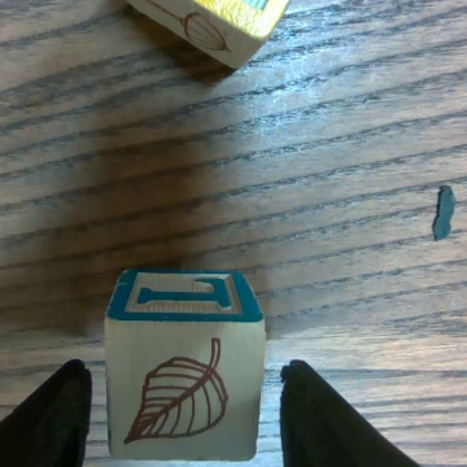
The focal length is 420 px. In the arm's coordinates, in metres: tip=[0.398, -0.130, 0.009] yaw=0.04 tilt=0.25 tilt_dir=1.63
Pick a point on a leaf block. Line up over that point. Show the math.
Leaf block: pixel (187, 340)
Spot straight below the gripper: (176, 383)
Gap right in the image ≈ 0.002 m
Gap up in the image ≈ 0.019 m
Image right, in the arm's axes = (cos(yaw), sin(yaw)) = (cos(0.04), sin(0.04)) = (0.999, 0.040)
Image up, in the arm's axes = (-sin(yaw), cos(yaw)) = (-0.040, 0.999)
Move = gap right * image right + gap up * image up = 0.002 * (0.999, 0.040) + 0.019 * (-0.040, 0.999) = (0.001, 0.019) m
New position = tip + move = (0.398, -0.130) + (0.001, 0.019) = (0.399, -0.111) m
Length of the move = sqrt(0.001^2 + 0.019^2) = 0.019 m
Lined up before moving (within 0.02 m)? 0.019 < 0.02, so yes
